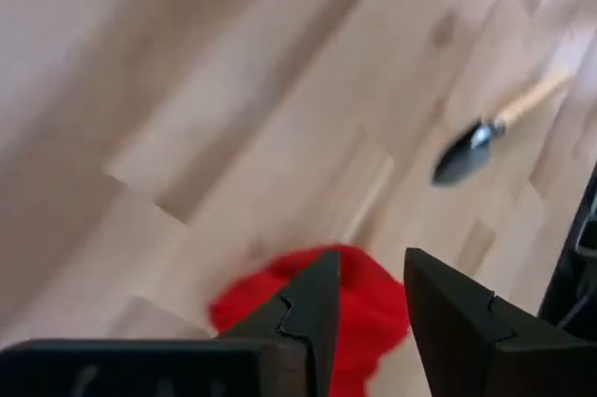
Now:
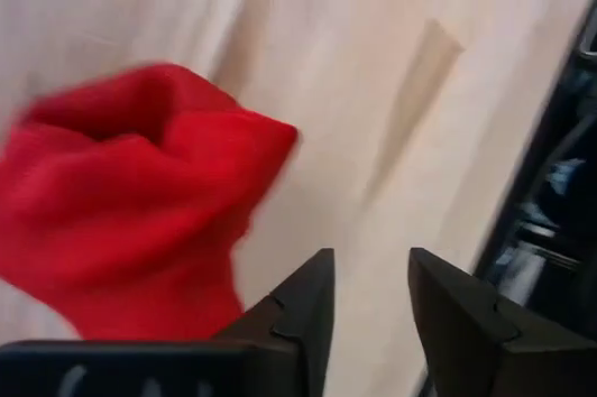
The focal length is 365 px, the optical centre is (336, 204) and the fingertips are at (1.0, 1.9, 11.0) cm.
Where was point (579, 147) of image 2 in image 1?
[576, 320]
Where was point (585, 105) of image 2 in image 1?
[580, 288]
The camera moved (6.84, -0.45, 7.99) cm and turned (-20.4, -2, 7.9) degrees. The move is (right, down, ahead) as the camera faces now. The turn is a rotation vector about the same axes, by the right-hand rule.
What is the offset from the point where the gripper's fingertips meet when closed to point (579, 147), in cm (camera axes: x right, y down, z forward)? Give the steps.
Match in image 1: (576, 320)
Lens distortion: small, but the parallax is too slight for a reliable depth
Estimated depth ≈ 28.1 cm
Right of the camera ≈ 18.9 cm
Down from the camera ≈ -4.5 cm
From the fingertips = (right, down, depth) - fingertips = (18.9, -4.5, 28.1) - (1.0, 1.9, 11.0) = (17.9, -6.4, 17.1) cm
Between the fingers? no
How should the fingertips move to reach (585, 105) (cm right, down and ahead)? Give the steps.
Match in image 1: (580, 288)
Lens distortion: small, but the parallax is too slight for a reliable depth
Estimated depth ≈ 27.1 cm
Right of the camera ≈ 18.7 cm
Down from the camera ≈ -7.4 cm
From the fingertips = (right, down, depth) - fingertips = (18.7, -7.4, 27.1) - (1.0, 1.9, 11.0) = (17.7, -9.3, 16.1) cm
Between the fingers? no
